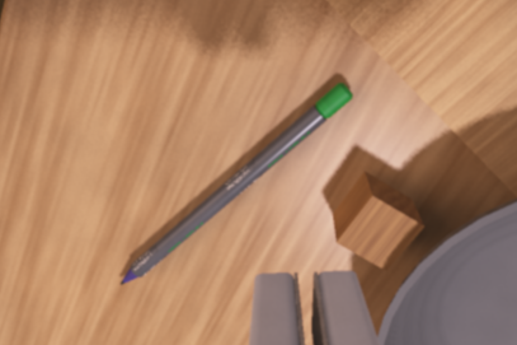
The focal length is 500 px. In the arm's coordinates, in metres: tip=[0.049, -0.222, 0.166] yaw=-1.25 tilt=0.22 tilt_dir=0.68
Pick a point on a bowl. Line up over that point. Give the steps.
Bowl: pixel (497, 322)
Where the gripper would land: (301, 158)
Offset right in the image: about 0.083 m
Offset up in the image: about -0.073 m
Image right, in the arm's axes = (cos(yaw), sin(yaw)) = (cos(-1.25), sin(-1.25)) = (0.315, -0.949)
Image up, in the arm's axes = (-sin(yaw), cos(yaw)) = (0.949, 0.315)
Move = offset right * image right + offset up * image up = 0.083 * (0.315, -0.949) + (-0.073) * (0.949, 0.315) = (-0.043, -0.102) m
Goal = tip + move = (0.049, -0.222) + (-0.043, -0.102) = (0.006, -0.324) m
Distance to move = sqrt((-0.043)^2 + (-0.102)^2) = 0.111 m
Lined up already (within 0.02 m)? 0.111 >= 0.02, so no
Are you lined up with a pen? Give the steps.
Pen: pixel (241, 180)
Where the gripper would land: (301, 158)
Offset right in the image: about -0.023 m
Offset up in the image: about -0.006 m
Image right, in the arm's axes = (cos(yaw), sin(yaw)) = (cos(-1.25), sin(-1.25)) = (0.315, -0.949)
Image up, in the arm's axes = (-sin(yaw), cos(yaw)) = (0.949, 0.315)
Move = offset right * image right + offset up * image up = -0.023 * (0.315, -0.949) + (-0.006) * (0.949, 0.315) = (-0.013, 0.020) m
Goal = tip + move = (0.049, -0.222) + (-0.013, 0.020) = (0.036, -0.202) m
Distance to move = sqrt((-0.013)^2 + 0.020^2) = 0.024 m
Lined up (within 0.02 m)? 0.024 >= 0.02, so no
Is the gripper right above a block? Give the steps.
Block: pixel (376, 222)
Where the gripper would land: (301, 158)
Offset right in the image: about 0.026 m
Offset up in the image: about -0.016 m
Image right, in the arm's axes = (cos(yaw), sin(yaw)) = (cos(-1.25), sin(-1.25)) = (0.315, -0.949)
Image up, in the arm's axes = (-sin(yaw), cos(yaw)) = (0.949, 0.315)
Move = offset right * image right + offset up * image up = 0.026 * (0.315, -0.949) + (-0.016) * (0.949, 0.315) = (-0.007, -0.030) m
Goal = tip + move = (0.049, -0.222) + (-0.007, -0.030) = (0.042, -0.252) m
Distance to move = sqrt((-0.007)^2 + (-0.030)^2) = 0.031 m
Lined up (within 0.02 m)? 0.031 >= 0.02, so no
